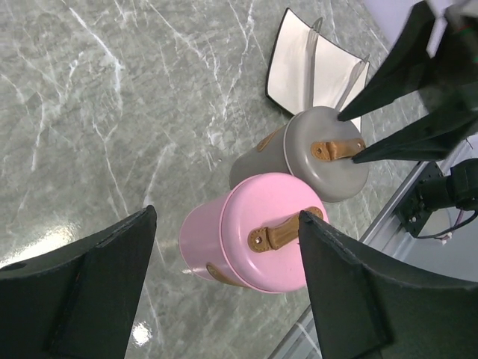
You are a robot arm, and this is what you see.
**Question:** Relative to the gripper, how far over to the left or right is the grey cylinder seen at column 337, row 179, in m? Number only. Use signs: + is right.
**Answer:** 0.106

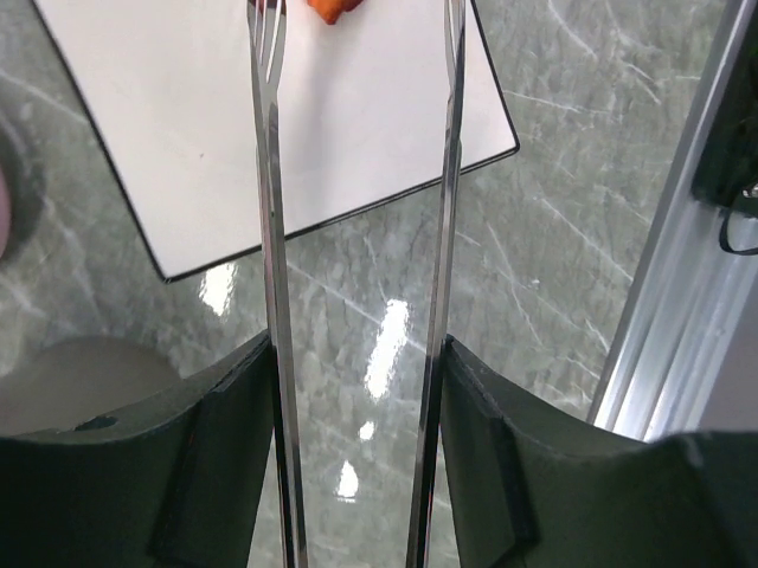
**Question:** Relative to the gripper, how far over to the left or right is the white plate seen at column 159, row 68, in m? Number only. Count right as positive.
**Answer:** -0.109

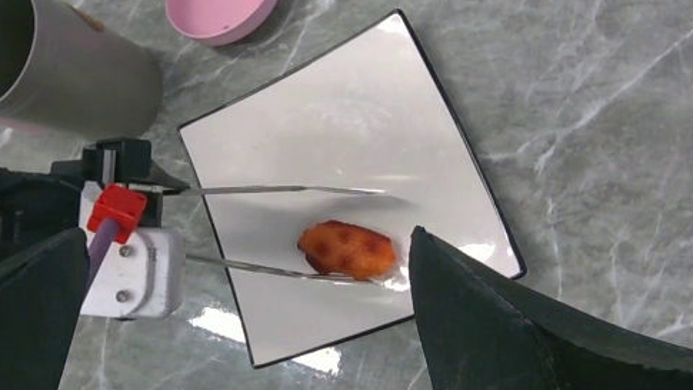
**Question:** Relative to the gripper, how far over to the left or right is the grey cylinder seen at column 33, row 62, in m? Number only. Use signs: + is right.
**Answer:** -0.163

